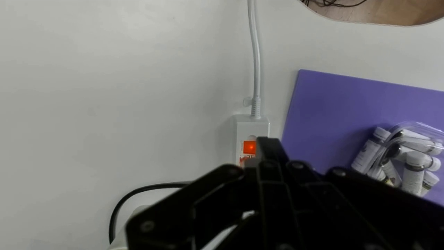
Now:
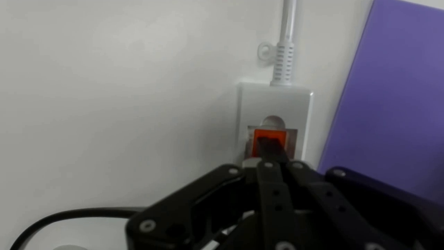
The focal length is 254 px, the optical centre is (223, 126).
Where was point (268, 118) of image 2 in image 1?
[250, 136]
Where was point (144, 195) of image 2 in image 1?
[186, 175]
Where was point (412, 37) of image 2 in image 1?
[319, 89]
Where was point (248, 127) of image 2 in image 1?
[241, 140]
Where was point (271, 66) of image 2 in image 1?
[250, 106]
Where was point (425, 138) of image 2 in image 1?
[329, 136]
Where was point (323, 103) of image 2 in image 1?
[277, 123]
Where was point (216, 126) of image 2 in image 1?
[223, 138]
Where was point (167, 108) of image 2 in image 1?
[196, 130]
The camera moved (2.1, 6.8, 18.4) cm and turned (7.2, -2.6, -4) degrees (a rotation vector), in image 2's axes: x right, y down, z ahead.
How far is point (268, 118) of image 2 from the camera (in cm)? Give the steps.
Same point in image 1: (250, 136)
Lens distortion: small
Corrected for the turn = (250, 136) rotated by (-7.2, 2.6, 4) degrees = (260, 171)
Shift in y = 171 - 118 = 53 px
Pixels from centre = 171 - 126 = 45 px
Depth = (focal length × move down - pixels from centre × move ahead) / shift = (254 × 6.8 - 45 × 18.4) / 53 = (1727.2 - 828) / 53 = 899.2 / 53 = 17.0 cm
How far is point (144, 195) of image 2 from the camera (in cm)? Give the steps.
Same point in image 1: (186, 175)
Lens distortion: small
Corrected for the turn = (186, 175) rotated by (-7.2, 2.6, 4) degrees = (192, 206)
Shift in x = 192 - 144 = 48 px
Pixels from centre = 192 - 223 = -31 px
Depth = (focal length × move right - pixels from centre × move ahead) / shift = (254 × 2.1 - (-31) × 18.4) / 48 = (533.4 - (-570.4)) / 48 = 1103.8 / 48 = 23.0 cm
